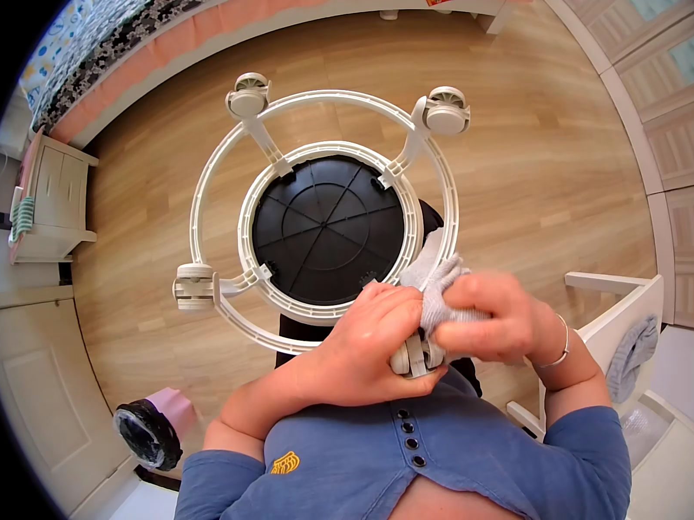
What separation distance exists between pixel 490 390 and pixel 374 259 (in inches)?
36.88

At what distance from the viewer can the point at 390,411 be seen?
0.678 ft

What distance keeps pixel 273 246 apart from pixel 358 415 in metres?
0.234

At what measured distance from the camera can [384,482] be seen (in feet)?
0.436

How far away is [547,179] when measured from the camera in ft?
2.628

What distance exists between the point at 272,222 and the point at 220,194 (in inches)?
34.21

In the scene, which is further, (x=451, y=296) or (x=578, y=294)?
(x=578, y=294)

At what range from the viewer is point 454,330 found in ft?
0.475

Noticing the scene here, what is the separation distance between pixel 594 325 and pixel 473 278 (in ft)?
1.649

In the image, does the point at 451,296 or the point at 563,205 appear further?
the point at 563,205

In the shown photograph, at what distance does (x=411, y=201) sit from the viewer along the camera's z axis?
1.078 ft

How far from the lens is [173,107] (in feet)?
3.222

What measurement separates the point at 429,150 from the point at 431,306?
0.553 ft

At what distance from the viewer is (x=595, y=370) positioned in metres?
0.193

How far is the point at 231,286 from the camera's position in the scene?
0.980ft

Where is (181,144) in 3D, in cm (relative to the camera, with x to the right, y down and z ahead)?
(-69.7, -46.1, 86.2)

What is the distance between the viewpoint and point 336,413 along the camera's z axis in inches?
8.29

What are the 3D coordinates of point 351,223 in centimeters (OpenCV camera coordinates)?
(0.5, -4.6, 33.7)

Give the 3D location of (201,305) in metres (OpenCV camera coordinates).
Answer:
(-0.122, 0.037, 0.195)

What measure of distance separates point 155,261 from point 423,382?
3.450 ft
